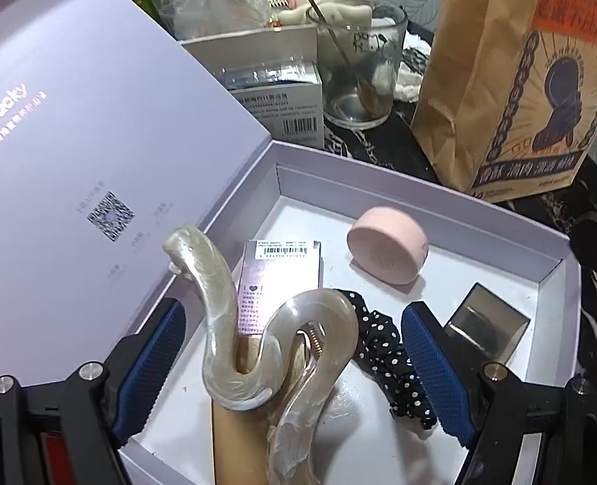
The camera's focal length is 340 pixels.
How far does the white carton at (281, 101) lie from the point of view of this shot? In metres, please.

I'd estimate 0.24 m.

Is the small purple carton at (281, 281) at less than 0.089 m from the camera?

Nope

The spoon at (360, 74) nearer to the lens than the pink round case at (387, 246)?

Nope

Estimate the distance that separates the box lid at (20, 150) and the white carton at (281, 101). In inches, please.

It comes to 7 in.

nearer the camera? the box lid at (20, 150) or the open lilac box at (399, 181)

That's the box lid.

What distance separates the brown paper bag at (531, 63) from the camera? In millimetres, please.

Maybe 136 mm.

